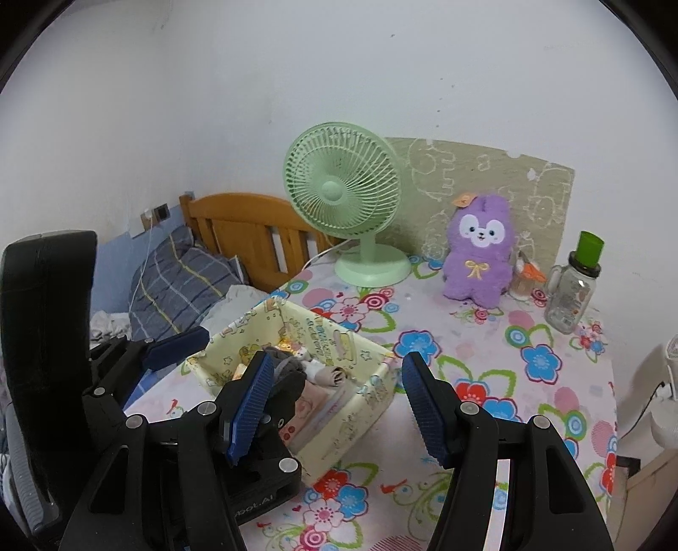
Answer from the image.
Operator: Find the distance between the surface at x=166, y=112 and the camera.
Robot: 0.884m or so.
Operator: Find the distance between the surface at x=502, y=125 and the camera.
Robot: 0.354m or so.
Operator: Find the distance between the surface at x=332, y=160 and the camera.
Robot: 0.371m or so.
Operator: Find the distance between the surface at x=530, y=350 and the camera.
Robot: 0.340m or so.
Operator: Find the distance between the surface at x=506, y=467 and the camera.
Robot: 0.205m or so.
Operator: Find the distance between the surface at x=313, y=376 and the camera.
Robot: 0.296m or so.
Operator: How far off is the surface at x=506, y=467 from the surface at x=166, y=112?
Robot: Approximately 1.696m.
